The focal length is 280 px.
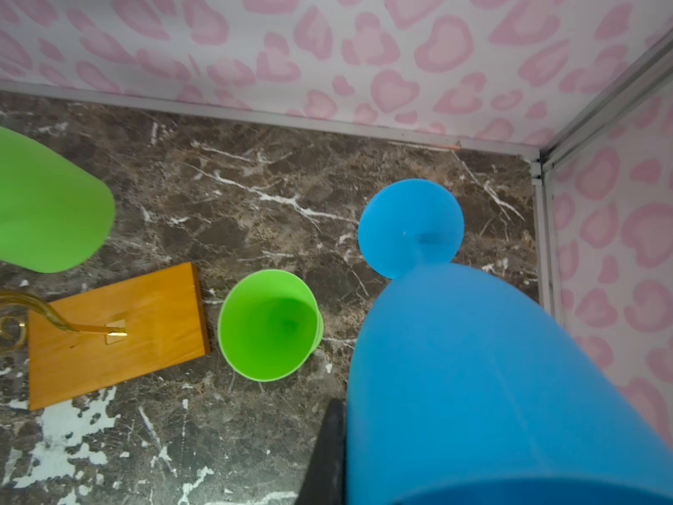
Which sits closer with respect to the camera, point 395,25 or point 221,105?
point 395,25

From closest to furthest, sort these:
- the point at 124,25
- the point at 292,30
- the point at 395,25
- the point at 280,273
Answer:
the point at 280,273, the point at 395,25, the point at 292,30, the point at 124,25

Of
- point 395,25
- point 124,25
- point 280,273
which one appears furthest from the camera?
point 124,25

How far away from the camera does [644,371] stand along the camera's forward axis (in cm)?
32.5

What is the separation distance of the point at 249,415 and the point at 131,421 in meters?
0.149

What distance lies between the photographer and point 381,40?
0.360 meters

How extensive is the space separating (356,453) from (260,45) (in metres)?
0.464

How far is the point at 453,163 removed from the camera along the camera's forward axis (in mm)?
460

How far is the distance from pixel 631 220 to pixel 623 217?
0.039 feet

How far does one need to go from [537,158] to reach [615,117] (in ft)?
0.370

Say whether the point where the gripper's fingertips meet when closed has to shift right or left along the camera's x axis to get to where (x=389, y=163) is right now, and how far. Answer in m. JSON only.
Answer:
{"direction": "right", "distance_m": 0.086}

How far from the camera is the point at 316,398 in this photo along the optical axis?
1.220 feet

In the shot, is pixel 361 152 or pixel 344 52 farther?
pixel 361 152

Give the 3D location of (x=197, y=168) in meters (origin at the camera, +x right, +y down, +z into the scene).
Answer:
(-0.221, -0.125, 0.456)

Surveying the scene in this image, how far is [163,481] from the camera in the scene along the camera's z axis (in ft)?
1.145

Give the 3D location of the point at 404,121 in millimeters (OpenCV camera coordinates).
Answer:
(117, -209, 481)

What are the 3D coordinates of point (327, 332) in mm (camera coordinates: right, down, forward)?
(-11, 104, 391)

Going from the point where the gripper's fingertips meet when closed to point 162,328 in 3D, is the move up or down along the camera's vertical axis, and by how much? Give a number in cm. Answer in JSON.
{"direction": "down", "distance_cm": 4.2}

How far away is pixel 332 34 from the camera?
36.2cm

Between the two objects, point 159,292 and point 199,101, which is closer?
point 159,292

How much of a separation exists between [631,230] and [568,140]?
16.2 cm

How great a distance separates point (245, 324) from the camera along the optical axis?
0.874 ft

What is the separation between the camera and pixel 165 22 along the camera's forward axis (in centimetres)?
38.1

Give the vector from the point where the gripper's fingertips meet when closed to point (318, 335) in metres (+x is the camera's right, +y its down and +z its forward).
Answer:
(-0.017, 0.019, 0.159)

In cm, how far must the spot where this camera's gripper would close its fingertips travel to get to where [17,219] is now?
23.5

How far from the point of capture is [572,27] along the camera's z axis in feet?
1.028

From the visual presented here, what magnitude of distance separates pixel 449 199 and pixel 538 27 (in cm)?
29.2
